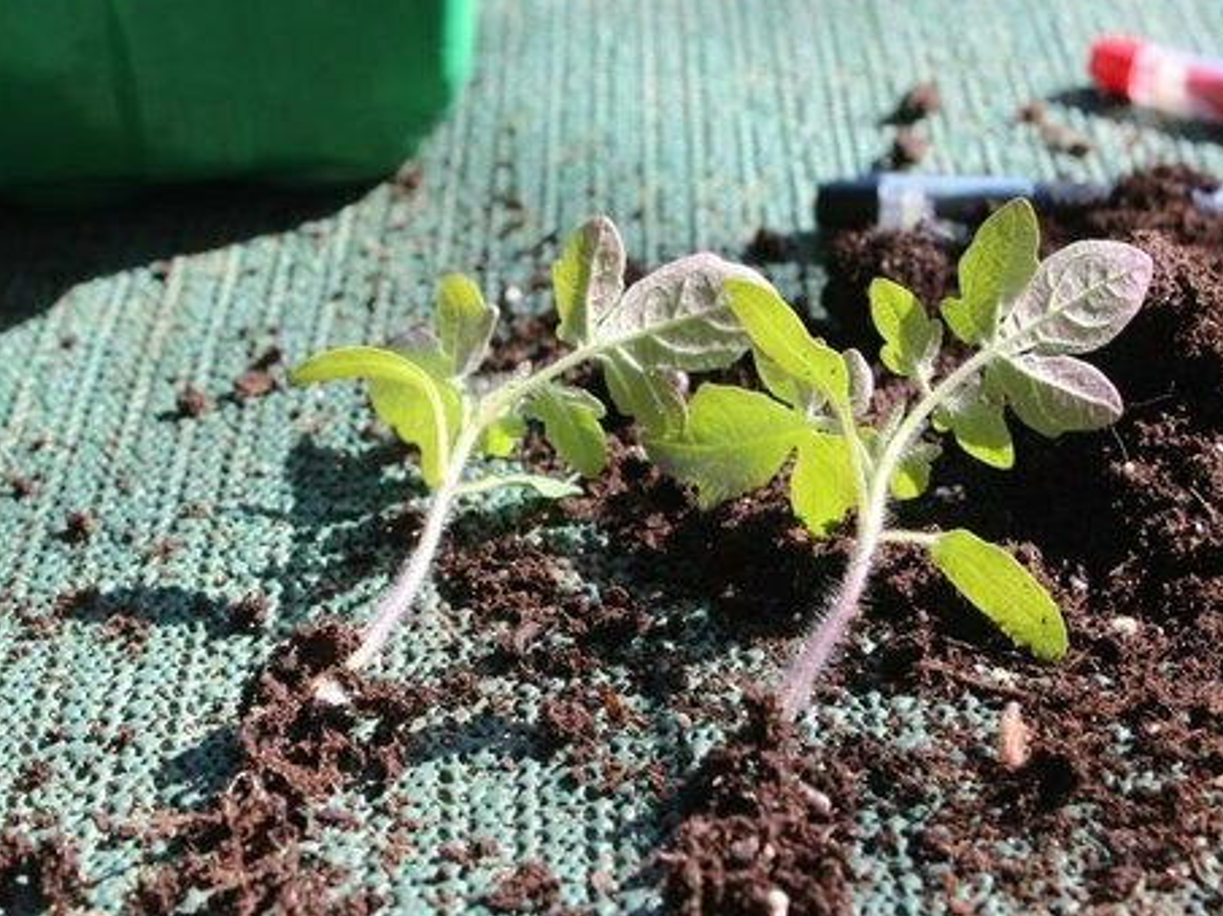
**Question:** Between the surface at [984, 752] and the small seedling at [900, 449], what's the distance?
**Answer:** About 41 mm.

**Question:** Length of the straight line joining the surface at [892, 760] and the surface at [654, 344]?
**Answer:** My estimate is 63 mm.

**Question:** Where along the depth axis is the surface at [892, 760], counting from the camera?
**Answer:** Estimated at 355 mm.

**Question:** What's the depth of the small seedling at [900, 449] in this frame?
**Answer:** About 373 mm from the camera.

